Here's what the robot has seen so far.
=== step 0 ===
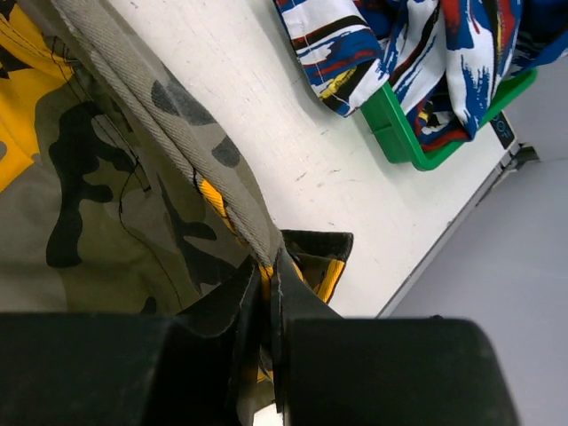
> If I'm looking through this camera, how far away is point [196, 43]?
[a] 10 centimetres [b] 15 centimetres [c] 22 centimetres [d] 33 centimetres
d
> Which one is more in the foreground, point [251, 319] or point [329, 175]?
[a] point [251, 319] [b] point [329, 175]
a
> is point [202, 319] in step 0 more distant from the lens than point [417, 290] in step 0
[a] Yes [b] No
b
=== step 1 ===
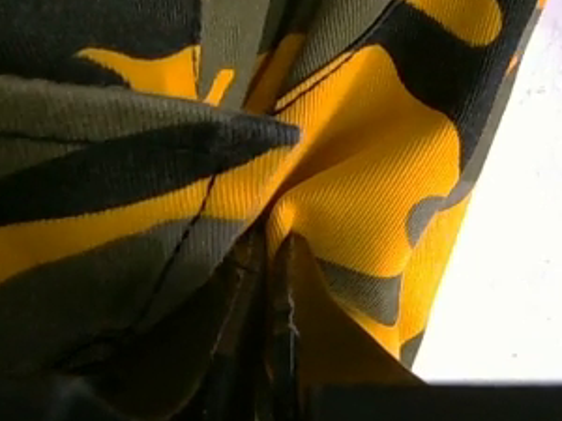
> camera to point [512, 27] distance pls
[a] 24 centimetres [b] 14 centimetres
b
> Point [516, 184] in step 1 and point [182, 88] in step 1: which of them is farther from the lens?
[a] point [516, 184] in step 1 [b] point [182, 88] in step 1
a
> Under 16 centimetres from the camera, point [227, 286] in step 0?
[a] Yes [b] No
a
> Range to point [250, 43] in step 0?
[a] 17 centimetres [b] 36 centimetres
b
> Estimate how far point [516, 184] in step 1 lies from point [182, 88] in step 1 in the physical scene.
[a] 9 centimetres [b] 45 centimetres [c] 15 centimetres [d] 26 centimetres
c
